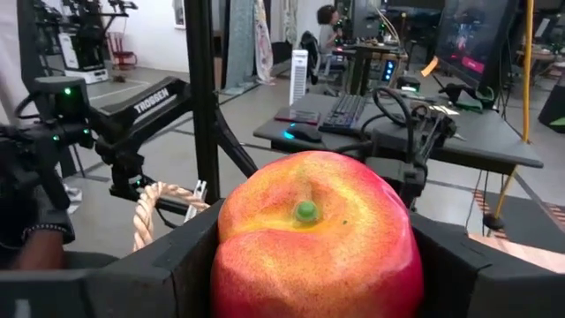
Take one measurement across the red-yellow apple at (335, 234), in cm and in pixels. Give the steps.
Real size ≈ 5.4 cm
Edges: (218, 234), (412, 234)
Size in pixels = 412 - 218 = 194 px
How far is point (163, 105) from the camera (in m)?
0.69
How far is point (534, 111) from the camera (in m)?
4.46
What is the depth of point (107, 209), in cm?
191.3
